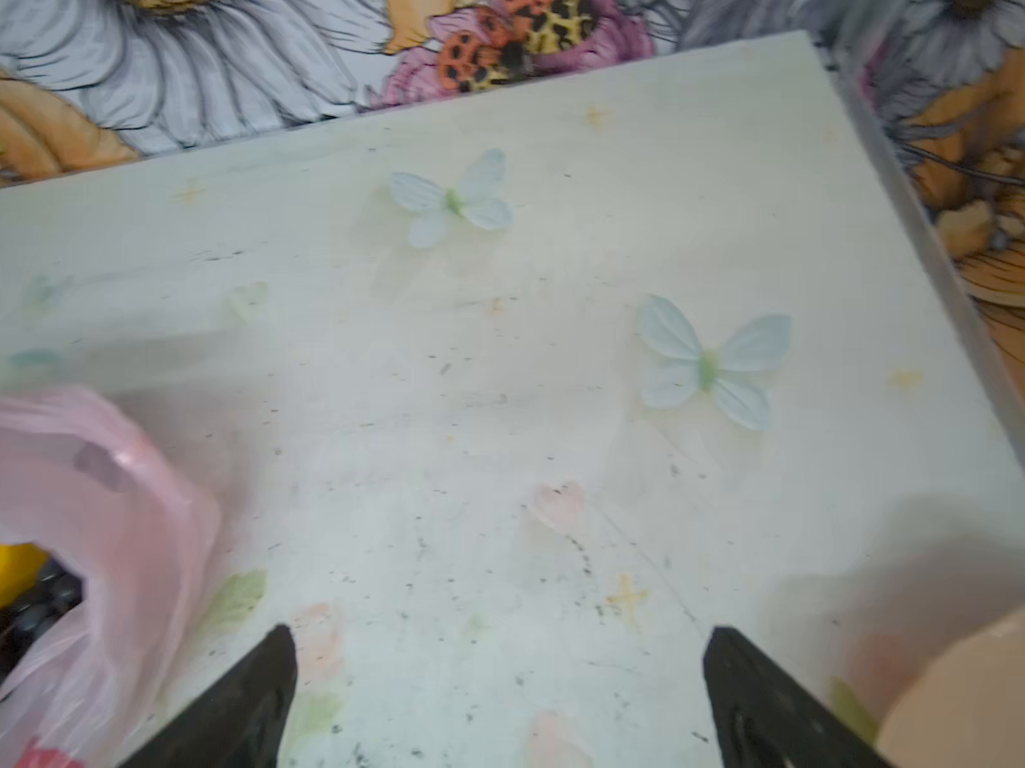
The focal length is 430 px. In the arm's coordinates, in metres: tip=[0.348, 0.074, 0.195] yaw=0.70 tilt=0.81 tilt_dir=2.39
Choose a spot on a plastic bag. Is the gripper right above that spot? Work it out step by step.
Plastic bag: pixel (37, 468)
Where the gripper would land: (533, 595)
Offset right in the picture ≈ -0.252 m
Offset up in the picture ≈ 0.062 m
Picture right, in the arm's axes = (cos(yaw), sin(yaw)) = (cos(0.70), sin(0.70)) = (0.765, 0.644)
Picture up, in the arm's axes = (-sin(yaw), cos(yaw)) = (-0.644, 0.765)
Move = offset right × picture right + offset up × picture up = -0.252 × (0.765, 0.644) + 0.062 × (-0.644, 0.765) = (-0.233, -0.115) m
New position = tip + move = (0.348, 0.074) + (-0.233, -0.115) = (0.115, -0.041) m
Length of the move = √((-0.233)² + (-0.115)²) = 0.260 m
Lined up (within 0.02 m)? 0.260 ≥ 0.02, so no
